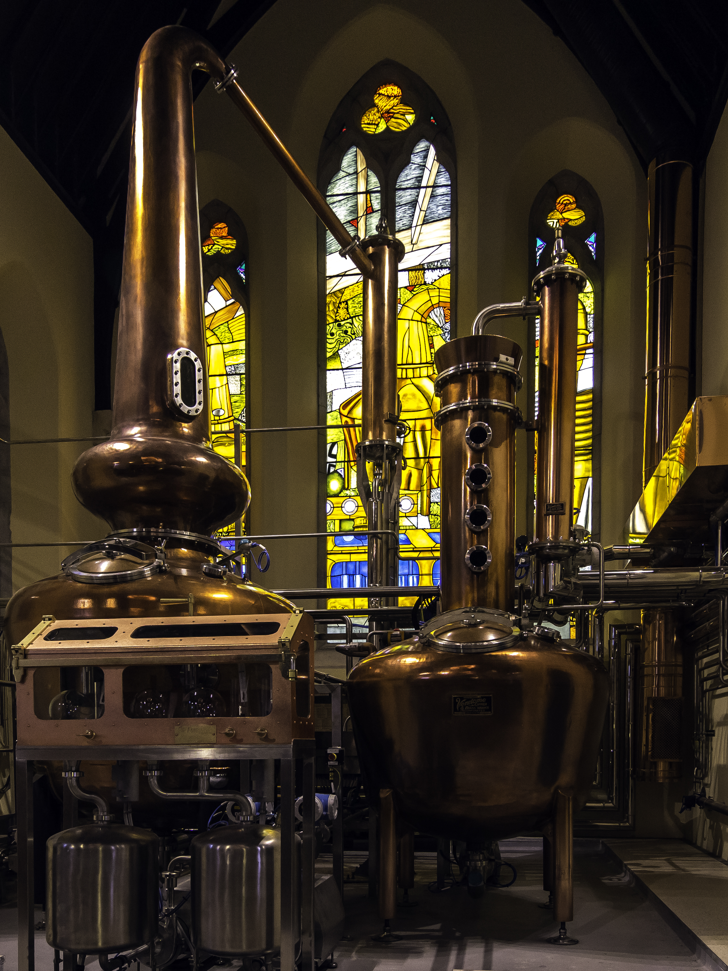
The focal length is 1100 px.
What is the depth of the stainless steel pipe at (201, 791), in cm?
361.7
